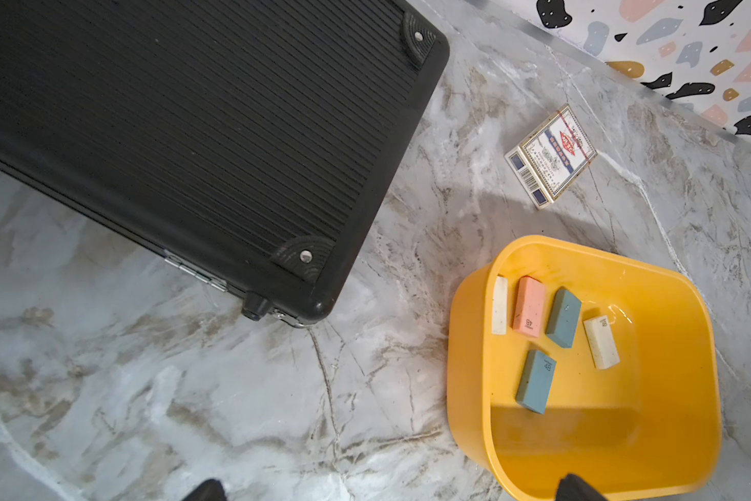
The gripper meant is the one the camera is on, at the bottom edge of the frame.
Input: Approach-axis distance from fingertips to the flat black ribbed case near [171, 138], please. A rough figure will do.
Output: ~116 mm.
Input: Is the flat black ribbed case near [171, 138] found on the right side of the jaws from the camera's view?
Output: No.
Input: The flat black ribbed case near [171, 138] relative to the end effector axis, up/down, as seen from the wrist camera? A rough figure will do.
Output: 77 mm up.
